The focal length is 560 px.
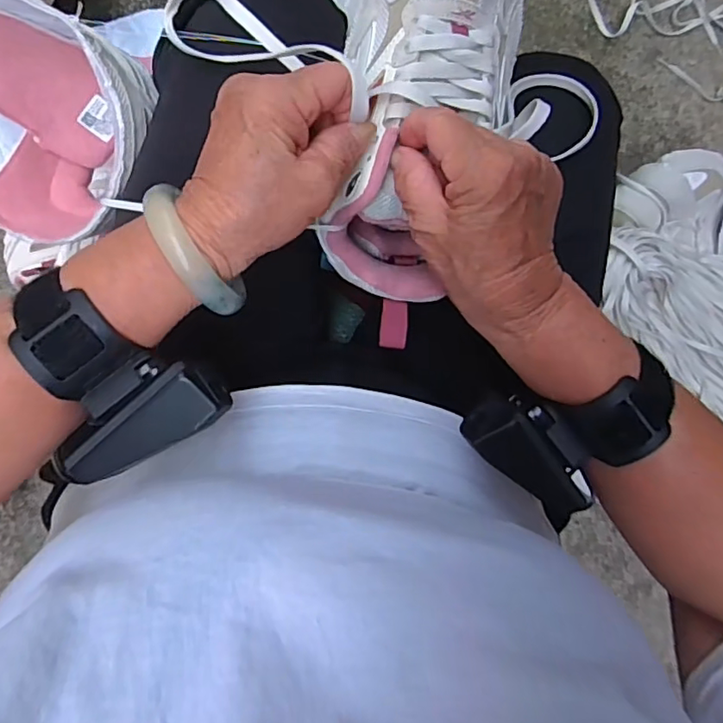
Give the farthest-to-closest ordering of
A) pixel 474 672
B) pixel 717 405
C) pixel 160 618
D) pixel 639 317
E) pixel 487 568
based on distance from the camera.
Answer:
pixel 717 405
pixel 639 317
pixel 487 568
pixel 474 672
pixel 160 618

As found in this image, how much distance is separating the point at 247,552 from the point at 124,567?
42mm

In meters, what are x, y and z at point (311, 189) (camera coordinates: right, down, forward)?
(-0.021, -0.076, 0.234)

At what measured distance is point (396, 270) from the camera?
336 mm

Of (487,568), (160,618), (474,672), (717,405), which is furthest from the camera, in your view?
(717,405)

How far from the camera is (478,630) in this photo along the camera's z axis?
0.765 ft

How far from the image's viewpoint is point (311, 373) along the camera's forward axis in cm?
34.0

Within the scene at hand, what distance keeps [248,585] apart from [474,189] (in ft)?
0.573

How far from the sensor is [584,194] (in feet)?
1.351

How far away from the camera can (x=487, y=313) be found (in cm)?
26.2

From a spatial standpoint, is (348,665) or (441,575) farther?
(441,575)

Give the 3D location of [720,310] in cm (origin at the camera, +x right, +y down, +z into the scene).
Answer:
(44.2, -7.1, 69.3)

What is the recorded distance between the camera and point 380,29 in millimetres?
284

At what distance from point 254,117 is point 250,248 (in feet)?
0.183

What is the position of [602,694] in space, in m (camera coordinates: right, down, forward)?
(0.083, 0.110, 0.221)

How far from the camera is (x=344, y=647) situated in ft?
0.717

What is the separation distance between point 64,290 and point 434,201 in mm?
166

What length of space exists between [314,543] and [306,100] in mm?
180

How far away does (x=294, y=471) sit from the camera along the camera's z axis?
0.309m

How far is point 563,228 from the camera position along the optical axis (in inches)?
16.80

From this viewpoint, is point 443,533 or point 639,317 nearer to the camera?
point 443,533

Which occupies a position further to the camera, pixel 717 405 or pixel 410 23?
pixel 717 405

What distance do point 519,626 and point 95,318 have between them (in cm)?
20.4
